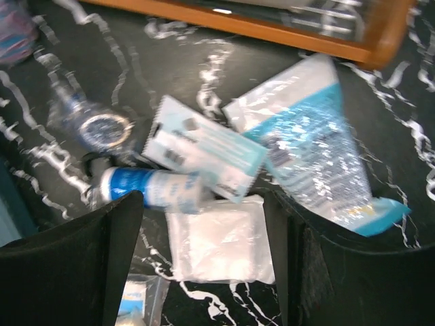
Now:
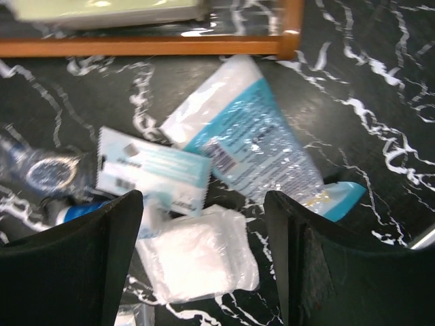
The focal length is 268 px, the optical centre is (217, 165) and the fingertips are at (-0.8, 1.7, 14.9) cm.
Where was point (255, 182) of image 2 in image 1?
[304, 181]
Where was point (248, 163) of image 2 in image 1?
[303, 161]
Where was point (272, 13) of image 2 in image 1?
[362, 22]
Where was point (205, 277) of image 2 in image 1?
[229, 262]
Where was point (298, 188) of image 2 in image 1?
[346, 196]
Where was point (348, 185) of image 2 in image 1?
[390, 203]
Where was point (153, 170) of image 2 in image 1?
[207, 148]
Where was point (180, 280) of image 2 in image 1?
[204, 260]
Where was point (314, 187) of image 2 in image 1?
[361, 197]
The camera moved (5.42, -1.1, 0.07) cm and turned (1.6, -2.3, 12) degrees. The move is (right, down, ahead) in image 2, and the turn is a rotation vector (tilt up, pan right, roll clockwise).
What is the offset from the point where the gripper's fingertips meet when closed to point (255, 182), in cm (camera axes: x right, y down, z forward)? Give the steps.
In image 1: (304, 181)
Lens distortion: small
Corrected for the turn = (304, 181) rotated by (-1.6, 2.3, -12) degrees = (318, 169)
Shift in x = 318 - 255 = 63 px
Pixels from centre = 318 - 217 = 101 px
Depth = (focal length * move right - pixels from centre * move ahead) / shift = (268 * 5.42 - 101 * 0.07) / 63 = (1452.56 - 7.07) / 63 = 1445.49 / 63 = 22.9 cm
Right of the camera = (x - centre x) * depth / focal length = (255 - 217) * 22.9 / 268 = 3.2 cm
Down from the camera = (y - centre y) * depth / focal length = (182 - 165) * 22.9 / 268 = 1.5 cm
From the fingertips = (right, down, depth) - fingertips = (3.2, 1.5, 22.9) - (-0.8, 1.7, 14.9) = (4.0, -0.2, 8.0) cm
If I closed now, would that point be between the fingertips? no
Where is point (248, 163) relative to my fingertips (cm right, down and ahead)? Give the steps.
In image 1: (303, 161)
Lens distortion: small
Corrected for the turn = (303, 161) rotated by (-1.6, 2.3, -12) degrees = (313, 149)
Shift in x = 313 - 248 = 65 px
Pixels from centre = 313 - 217 = 96 px
Depth = (focal length * move right - pixels from centre * move ahead) / shift = (268 * 5.42 - 96 * 0.07) / 65 = (1452.56 - 6.72) / 65 = 1445.84 / 65 = 22.2 cm
Right of the camera = (x - centre x) * depth / focal length = (248 - 217) * 22.2 / 268 = 2.6 cm
Down from the camera = (y - centre y) * depth / focal length = (163 - 165) * 22.2 / 268 = -0.2 cm
From the fingertips = (right, down, depth) - fingertips = (2.6, -0.2, 22.2) - (-0.8, 1.7, 14.9) = (3.4, -1.9, 7.3) cm
If I closed now, would that point be between the fingertips? no
